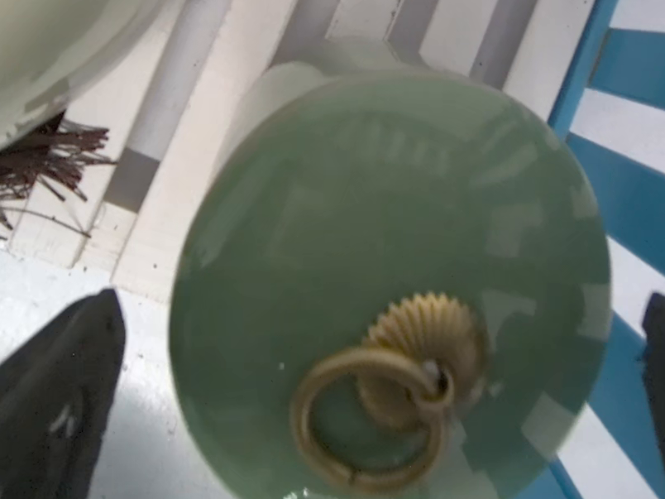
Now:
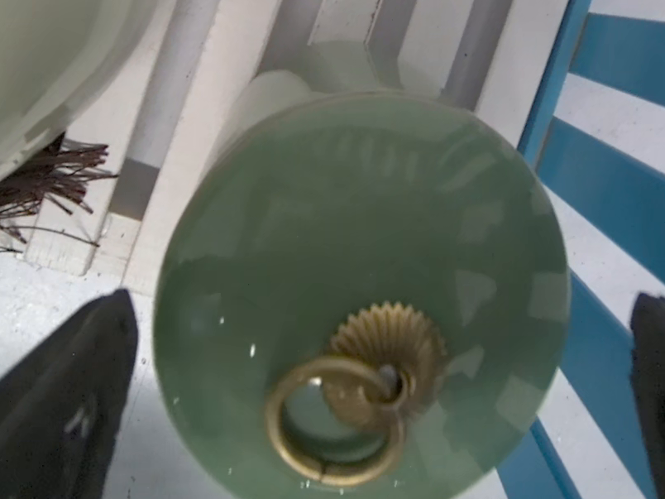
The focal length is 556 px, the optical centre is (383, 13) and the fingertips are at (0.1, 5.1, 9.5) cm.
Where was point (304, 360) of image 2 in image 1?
[340, 350]
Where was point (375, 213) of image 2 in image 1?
[413, 198]
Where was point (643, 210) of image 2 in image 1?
out of view
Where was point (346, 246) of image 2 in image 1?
[383, 231]
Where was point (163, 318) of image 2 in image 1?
[181, 302]
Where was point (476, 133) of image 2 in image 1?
[519, 119]
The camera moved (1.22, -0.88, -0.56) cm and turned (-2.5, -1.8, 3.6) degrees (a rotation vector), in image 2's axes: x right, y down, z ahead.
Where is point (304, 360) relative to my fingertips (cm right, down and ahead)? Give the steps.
Match in image 1: (340, 350)
Lens distortion: small
Without the rotation = (340, 350) rotated by (2.5, 1.8, -3.6) degrees = (378, 319)
Disparity in x = 378 - 304 = 74 px
Pixels from centre = 378 - 383 = -5 px
Depth = (focal length * move right - pixels from centre * move ahead) / disparity = (556 * 1.22 - (-5) * (-0.56)) / 74 = (678.32 - 2.8) / 74 = 675.52 / 74 = 9.1 cm
Right of the camera ≈ -1.3 cm
Down from the camera ≈ 5.3 cm
From the fingertips = (right, down, depth) - fingertips = (-1.3, 5.3, 9.1) - (0.1, 5.1, 9.5) = (-1.4, 0.2, -0.4) cm
Would closing now pinch that exact spot? yes
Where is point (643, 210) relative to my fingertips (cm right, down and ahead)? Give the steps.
Match in image 1: out of view, so can't triangulate
Depth by eye ≈ 14.0 cm
Right of the camera ≈ 6.6 cm
Down from the camera ≈ 4.6 cm
From the fingertips = (right, down, depth) - fingertips = (6.6, 4.6, 14.0) - (0.1, 5.1, 9.5) = (6.5, -0.5, 4.5) cm
Would closing now pinch that exact spot? no
